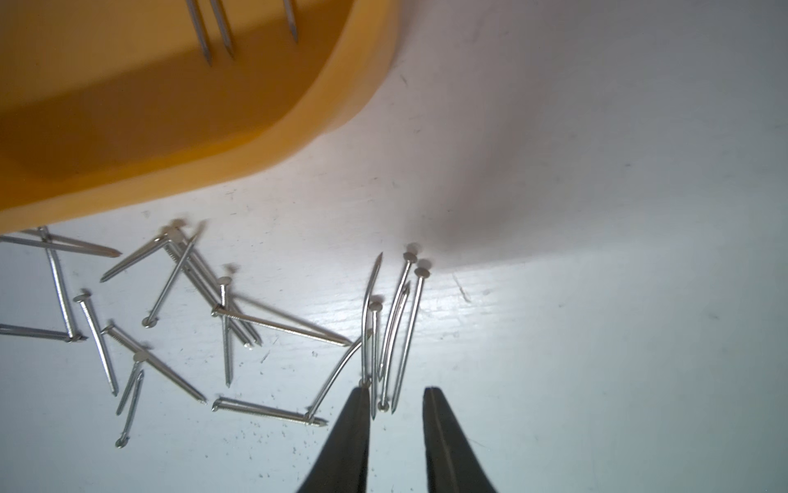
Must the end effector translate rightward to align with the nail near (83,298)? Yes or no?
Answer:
No
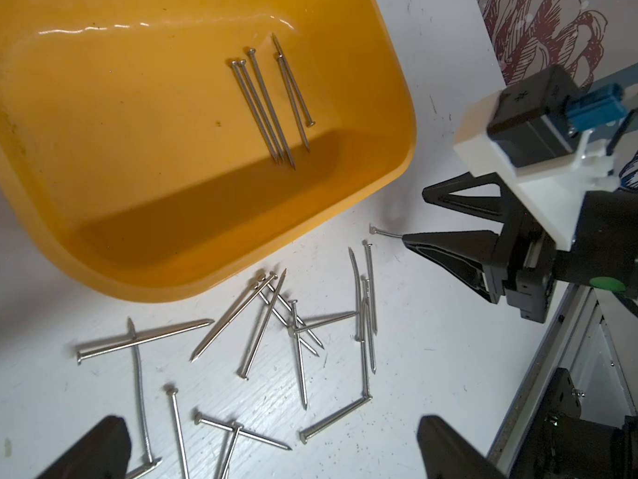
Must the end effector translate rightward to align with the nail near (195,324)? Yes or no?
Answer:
No
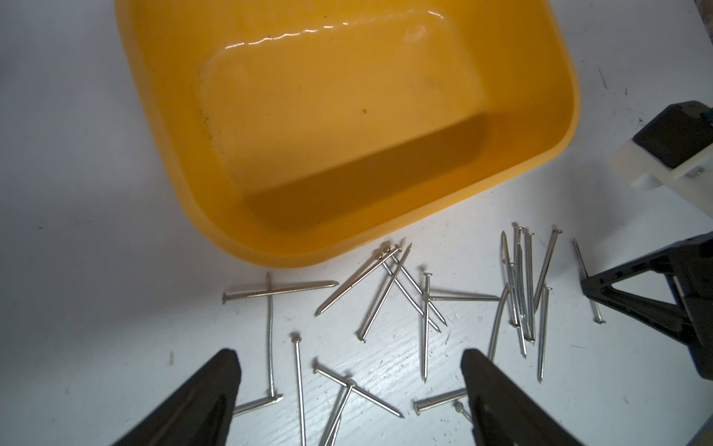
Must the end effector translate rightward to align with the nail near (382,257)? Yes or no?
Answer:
Yes
